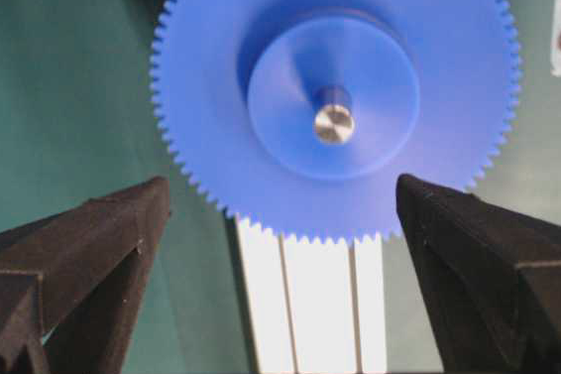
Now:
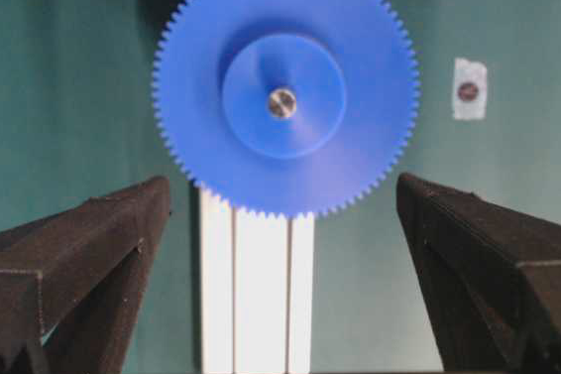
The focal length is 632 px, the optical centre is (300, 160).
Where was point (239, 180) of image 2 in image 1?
[283, 208]
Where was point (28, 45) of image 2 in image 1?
out of view
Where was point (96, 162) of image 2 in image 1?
[102, 175]
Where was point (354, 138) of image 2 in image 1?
[433, 142]
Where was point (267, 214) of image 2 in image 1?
[322, 240]
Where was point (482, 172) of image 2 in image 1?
out of view
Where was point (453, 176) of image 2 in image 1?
[553, 147]
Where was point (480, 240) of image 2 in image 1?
on the gripper
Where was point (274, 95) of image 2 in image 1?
[321, 116]
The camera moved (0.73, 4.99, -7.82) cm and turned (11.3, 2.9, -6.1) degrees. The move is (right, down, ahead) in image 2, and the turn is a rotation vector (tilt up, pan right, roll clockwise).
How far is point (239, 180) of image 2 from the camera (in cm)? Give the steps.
Match in image 1: (283, 208)
Lens distortion: small
Corrected for the turn = (283, 208) rotated by (-11.3, -2.9, 6.1) degrees = (238, 333)
Shift in y = 333 - 180 = 153 px
Pixels from centre = 333 - 160 = 173 px
Depth = (focal length * move down - pixels from centre * move ahead) / shift = (632 * 4.99 - 173 * (-7.82)) / 153 = (3153.68 - (-1352.86)) / 153 = 4506.54 / 153 = 29.5 cm
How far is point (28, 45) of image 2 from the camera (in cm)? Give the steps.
Match in image 1: out of view, so can't triangulate
Depth by eye: about 33.4 cm
